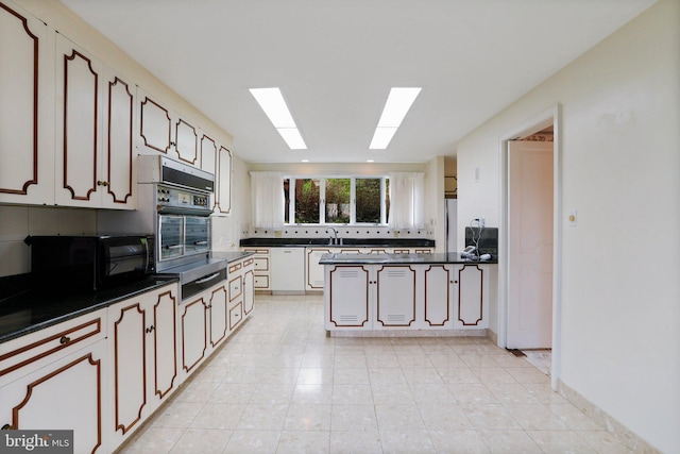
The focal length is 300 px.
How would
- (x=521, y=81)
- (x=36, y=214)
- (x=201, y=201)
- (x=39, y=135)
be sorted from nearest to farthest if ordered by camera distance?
(x=39, y=135) < (x=36, y=214) < (x=521, y=81) < (x=201, y=201)

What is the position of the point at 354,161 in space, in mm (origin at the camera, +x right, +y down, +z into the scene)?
(270, -1240, 5562)

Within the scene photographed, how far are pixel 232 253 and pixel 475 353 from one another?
2.96m

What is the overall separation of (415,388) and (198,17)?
2901mm

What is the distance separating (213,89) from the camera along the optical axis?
8.57 ft

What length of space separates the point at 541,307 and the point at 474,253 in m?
0.87

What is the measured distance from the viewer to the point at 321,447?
170 centimetres

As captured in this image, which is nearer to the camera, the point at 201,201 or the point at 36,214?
the point at 36,214

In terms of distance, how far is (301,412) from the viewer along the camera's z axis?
2.02 meters

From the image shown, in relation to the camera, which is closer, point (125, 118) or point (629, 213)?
point (629, 213)

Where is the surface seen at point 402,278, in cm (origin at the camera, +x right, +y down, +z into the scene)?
(70, 58, 333)

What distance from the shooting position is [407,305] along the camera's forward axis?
11.0 feet

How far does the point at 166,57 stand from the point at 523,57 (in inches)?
100

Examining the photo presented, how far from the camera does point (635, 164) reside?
166 cm

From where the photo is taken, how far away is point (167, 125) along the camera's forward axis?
256 cm

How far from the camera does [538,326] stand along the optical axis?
302 centimetres

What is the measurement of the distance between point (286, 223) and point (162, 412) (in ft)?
13.6

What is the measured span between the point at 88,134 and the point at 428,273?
10.3 feet

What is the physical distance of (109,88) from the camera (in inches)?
75.6

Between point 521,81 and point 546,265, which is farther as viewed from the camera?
point 546,265

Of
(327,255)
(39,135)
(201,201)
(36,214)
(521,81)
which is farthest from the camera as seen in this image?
(327,255)

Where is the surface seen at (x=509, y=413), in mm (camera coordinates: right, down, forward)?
(1154, 1266, 2012)

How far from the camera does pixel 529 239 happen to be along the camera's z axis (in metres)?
2.97
